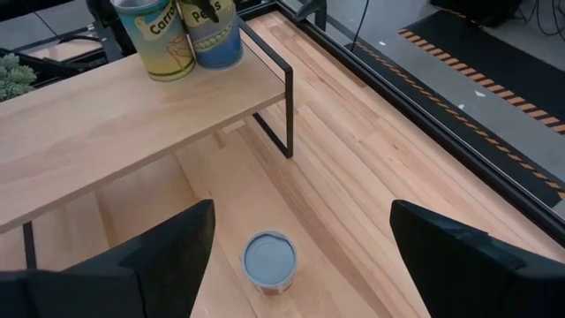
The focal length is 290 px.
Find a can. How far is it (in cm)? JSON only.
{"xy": [150, 17], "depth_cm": 31.5}
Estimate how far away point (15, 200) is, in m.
0.29
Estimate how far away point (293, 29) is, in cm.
69.8
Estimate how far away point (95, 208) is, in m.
0.44
